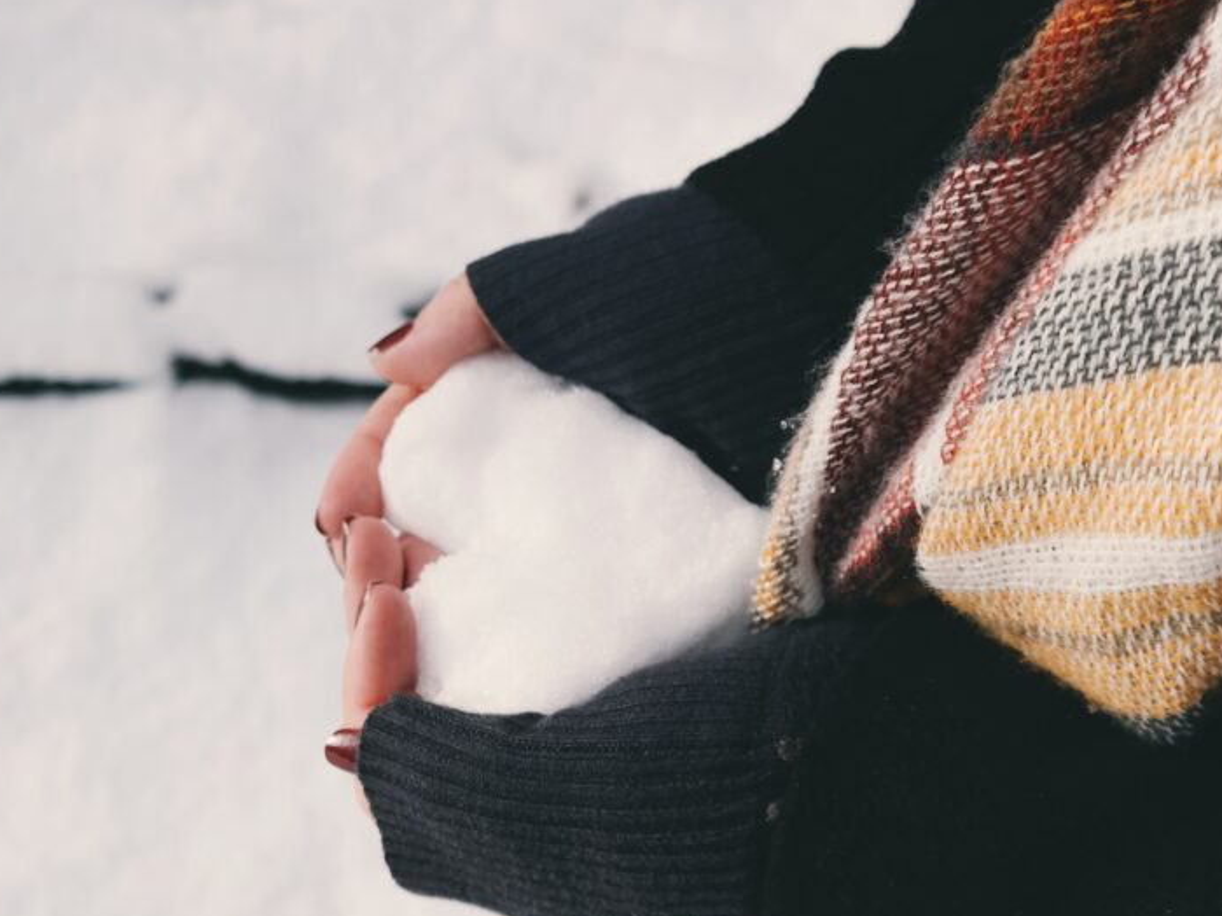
breadth of the snowball = 95 mm
the snowball range from camera = 388 mm
